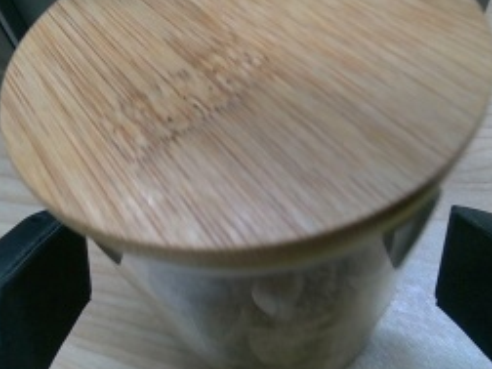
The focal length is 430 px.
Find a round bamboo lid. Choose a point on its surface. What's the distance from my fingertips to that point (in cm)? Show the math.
Where the fingertips would meet: pixel (258, 227), depth ≈ 11.2 cm
Round bamboo lid: pixel (245, 98), depth ≈ 5.3 cm
Ahead = object depth − fingertip depth = 5.3 − 11.2 = -5.9 cm
Right of the fingertips ≈ -0.6 cm
Down from the fingertips ≈ -2.0 cm
Straight-line distance = √(ahead² + right² + down²) = √((-5.9)² + (-0.6)² + (-2.0)²) = 6.3 cm
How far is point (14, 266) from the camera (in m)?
0.067
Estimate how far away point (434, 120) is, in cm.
4.7
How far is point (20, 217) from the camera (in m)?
0.160
